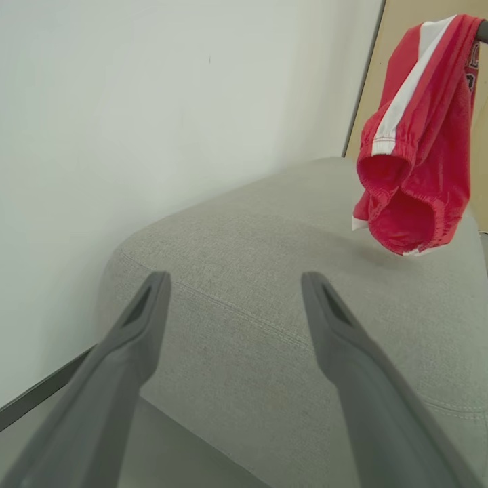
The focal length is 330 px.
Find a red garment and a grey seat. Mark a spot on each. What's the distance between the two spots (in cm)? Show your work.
Red garment: at (413, 160), depth ≈ 32.0 cm
Grey seat: at (238, 383), depth ≈ 37.2 cm
Offset in the image plane ≈ 29.4 cm
Depth offset = 37.2 - 32.0 = 5.2 cm
Distance = √(offset in the image plane² + depth offset²) = √(29.4² + 5.2²) = 29.9 cm
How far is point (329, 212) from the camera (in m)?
0.590
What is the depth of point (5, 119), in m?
0.381
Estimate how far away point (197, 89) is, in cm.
63.6
